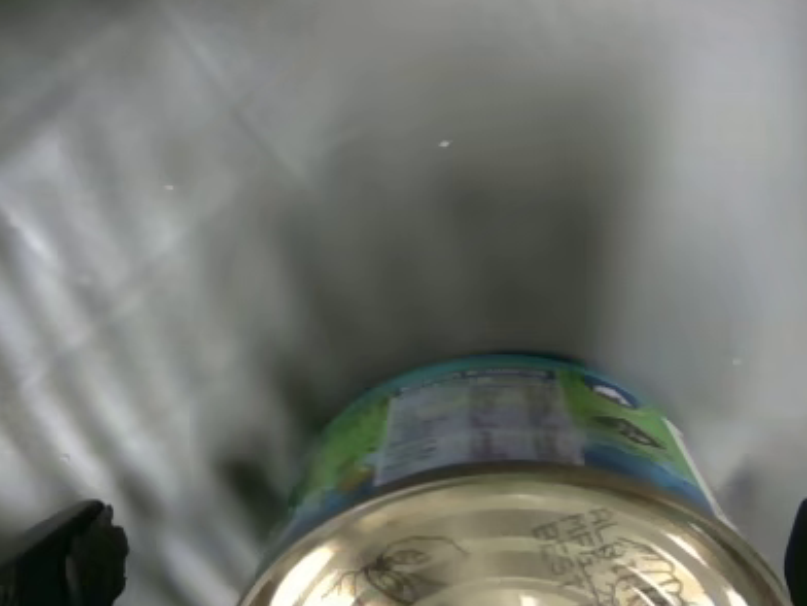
The hand-frame displacement from the fingertips to the colourful label is 0.2 inches to the right, 0.8 inches up and 0.1 inches forward.
